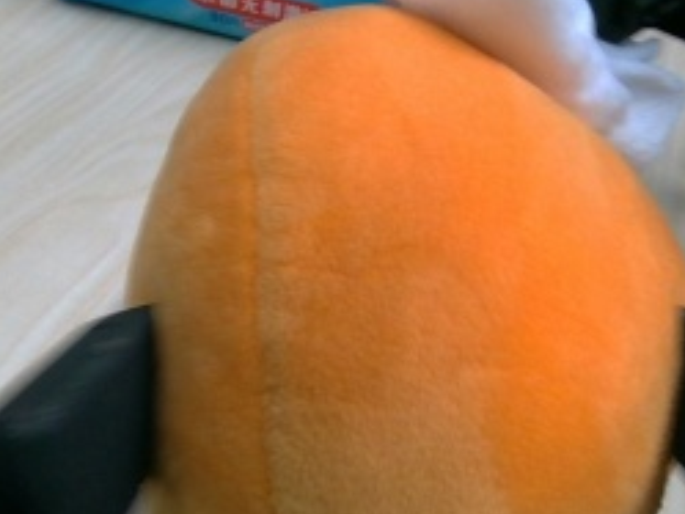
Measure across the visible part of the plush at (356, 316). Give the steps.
True size ≈ 7.3 cm
Edge pixels: (155, 316), (680, 316)
Size in the image = 680 - 155 = 525 px
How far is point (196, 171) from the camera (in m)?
0.077
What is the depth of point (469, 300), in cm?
7.0
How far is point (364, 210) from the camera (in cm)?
7.1
